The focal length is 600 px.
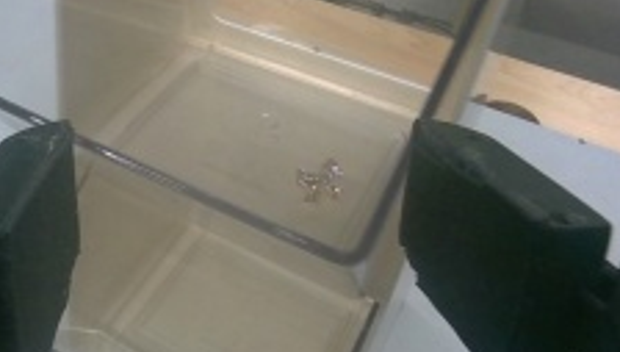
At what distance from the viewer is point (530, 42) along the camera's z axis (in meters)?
1.83

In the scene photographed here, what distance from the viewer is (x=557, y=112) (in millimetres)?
505

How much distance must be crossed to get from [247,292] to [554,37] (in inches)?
68.97

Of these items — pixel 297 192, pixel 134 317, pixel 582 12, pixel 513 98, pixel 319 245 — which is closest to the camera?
pixel 319 245

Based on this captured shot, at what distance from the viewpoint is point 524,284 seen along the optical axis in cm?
8.1

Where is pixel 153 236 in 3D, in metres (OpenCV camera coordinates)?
(-0.089, 0.035, 0.332)

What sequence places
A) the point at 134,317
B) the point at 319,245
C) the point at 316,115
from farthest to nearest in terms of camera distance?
the point at 134,317, the point at 316,115, the point at 319,245

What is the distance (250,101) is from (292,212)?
0.06 meters

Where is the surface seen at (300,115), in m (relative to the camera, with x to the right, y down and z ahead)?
(-0.005, -0.025, 0.247)

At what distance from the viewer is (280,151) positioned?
23.0 cm

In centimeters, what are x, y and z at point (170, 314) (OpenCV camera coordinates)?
(-7.5, 7.5, 31.6)

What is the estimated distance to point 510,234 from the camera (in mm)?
83

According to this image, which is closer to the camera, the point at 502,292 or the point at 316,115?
the point at 502,292

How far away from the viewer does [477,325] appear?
91mm

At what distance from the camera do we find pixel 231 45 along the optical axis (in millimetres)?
271

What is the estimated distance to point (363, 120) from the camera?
24.9cm

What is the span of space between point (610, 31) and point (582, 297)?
2053 millimetres

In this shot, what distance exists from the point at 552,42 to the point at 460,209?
1899mm

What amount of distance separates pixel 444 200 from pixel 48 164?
0.06m

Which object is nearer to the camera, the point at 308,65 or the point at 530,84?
the point at 308,65

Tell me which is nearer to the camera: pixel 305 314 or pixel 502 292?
pixel 502 292

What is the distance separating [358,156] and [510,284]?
0.495 ft

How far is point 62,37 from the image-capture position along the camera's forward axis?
195mm
